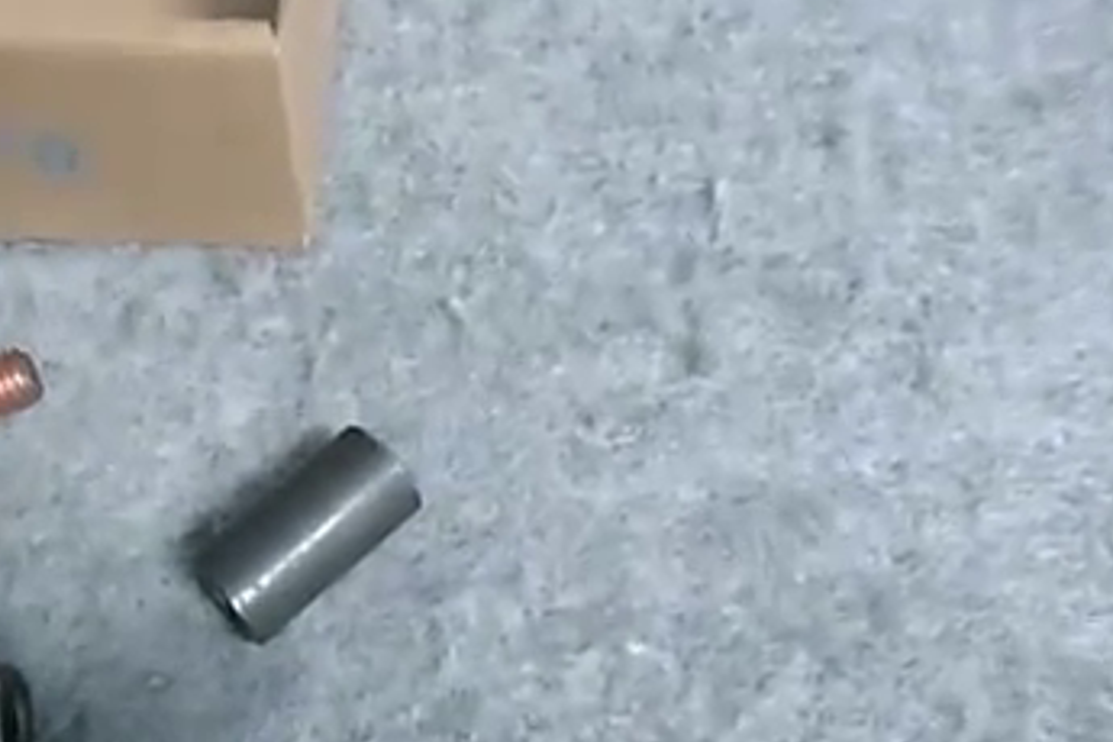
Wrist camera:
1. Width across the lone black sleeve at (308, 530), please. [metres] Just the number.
0.017
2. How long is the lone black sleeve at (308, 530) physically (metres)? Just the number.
0.036
